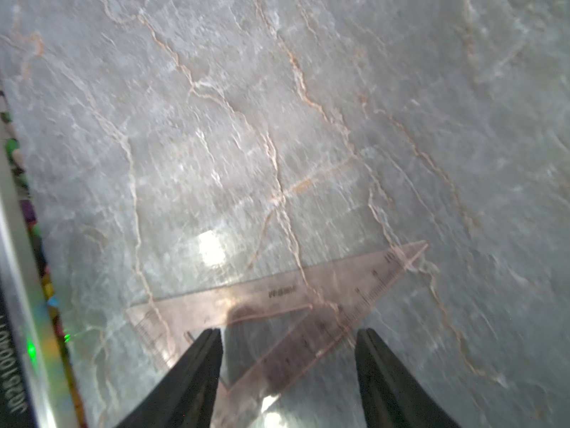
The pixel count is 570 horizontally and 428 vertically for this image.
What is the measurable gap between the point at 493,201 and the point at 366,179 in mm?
52

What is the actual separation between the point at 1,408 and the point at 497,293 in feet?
0.702

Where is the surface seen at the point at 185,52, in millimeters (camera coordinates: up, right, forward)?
(75, -49, 118)

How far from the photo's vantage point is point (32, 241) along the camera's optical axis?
0.118m

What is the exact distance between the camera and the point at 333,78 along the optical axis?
10.9 centimetres

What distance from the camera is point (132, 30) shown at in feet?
0.399

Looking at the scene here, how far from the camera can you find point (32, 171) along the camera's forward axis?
120mm

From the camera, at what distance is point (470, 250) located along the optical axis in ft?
0.320

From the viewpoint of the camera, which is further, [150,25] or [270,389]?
[150,25]

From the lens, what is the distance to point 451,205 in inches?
3.92

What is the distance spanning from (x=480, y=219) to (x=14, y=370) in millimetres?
214

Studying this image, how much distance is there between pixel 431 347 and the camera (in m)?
0.096

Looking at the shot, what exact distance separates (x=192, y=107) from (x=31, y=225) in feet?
0.321

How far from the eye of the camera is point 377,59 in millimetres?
108

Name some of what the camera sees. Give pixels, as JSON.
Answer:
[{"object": "pinkish see-through triangle ruler", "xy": [276, 302]}]

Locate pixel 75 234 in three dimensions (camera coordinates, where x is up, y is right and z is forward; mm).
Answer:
(-9, -100, 115)
